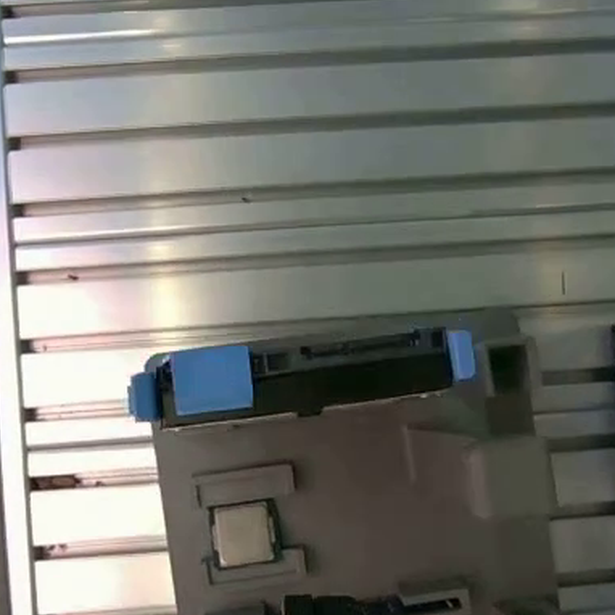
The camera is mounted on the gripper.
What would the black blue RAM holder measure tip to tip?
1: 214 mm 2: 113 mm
2
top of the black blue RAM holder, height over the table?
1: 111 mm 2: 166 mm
2
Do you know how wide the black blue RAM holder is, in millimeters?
25 mm
